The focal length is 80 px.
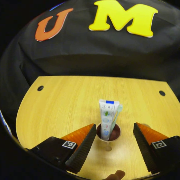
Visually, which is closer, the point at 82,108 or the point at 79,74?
the point at 82,108

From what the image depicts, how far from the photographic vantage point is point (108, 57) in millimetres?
388

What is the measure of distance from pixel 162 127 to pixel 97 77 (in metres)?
0.49

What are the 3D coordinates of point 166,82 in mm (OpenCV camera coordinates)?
(588, -76, 416)

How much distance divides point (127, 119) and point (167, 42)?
1.713 feet

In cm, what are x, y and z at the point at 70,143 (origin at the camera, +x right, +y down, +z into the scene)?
(-2.9, 6.8, 7.4)

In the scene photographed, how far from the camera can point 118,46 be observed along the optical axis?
330 millimetres

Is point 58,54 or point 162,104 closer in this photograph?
point 162,104

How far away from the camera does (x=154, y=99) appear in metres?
0.34

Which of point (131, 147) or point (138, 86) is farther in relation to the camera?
point (138, 86)

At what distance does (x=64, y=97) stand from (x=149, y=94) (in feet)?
1.56

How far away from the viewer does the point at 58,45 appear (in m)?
0.37

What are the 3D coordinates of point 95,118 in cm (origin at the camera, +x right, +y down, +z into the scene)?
(1.7, 13.2, 30.7)

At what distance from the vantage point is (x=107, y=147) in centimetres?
21.2

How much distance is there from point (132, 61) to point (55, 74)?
20.63 inches

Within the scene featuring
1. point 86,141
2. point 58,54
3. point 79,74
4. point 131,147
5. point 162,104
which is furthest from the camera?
point 79,74

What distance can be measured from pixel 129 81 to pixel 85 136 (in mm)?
462

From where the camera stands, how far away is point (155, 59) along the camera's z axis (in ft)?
1.03

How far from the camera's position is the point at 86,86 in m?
0.46

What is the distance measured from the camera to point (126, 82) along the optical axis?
0.46 m

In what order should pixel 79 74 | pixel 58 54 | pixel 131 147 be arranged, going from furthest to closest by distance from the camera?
pixel 79 74
pixel 58 54
pixel 131 147

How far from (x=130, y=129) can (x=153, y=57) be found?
45.2cm

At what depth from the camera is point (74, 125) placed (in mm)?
293
